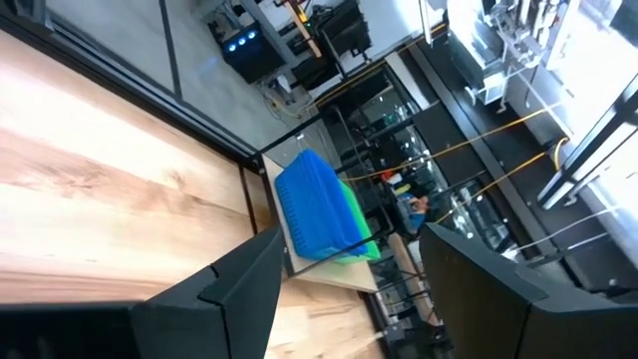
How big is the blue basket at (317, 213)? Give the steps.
True span: about 14.3 cm
Edge pixels: (294, 160), (333, 253)
Span in pixels = sqrt((333 - 294)^2 + (253 - 160)^2) = 101 px
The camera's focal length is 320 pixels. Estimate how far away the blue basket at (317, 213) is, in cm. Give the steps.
Depth = focal length * true span / span in pixels = 320 * 14.3 / 101 = 45.3 cm
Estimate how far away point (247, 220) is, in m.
0.46
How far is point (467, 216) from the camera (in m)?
4.17
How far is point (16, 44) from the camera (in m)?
0.26
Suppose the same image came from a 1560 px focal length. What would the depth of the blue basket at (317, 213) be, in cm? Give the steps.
Depth = focal length * true span / span in pixels = 1560 * 14.3 / 101 = 220.9 cm
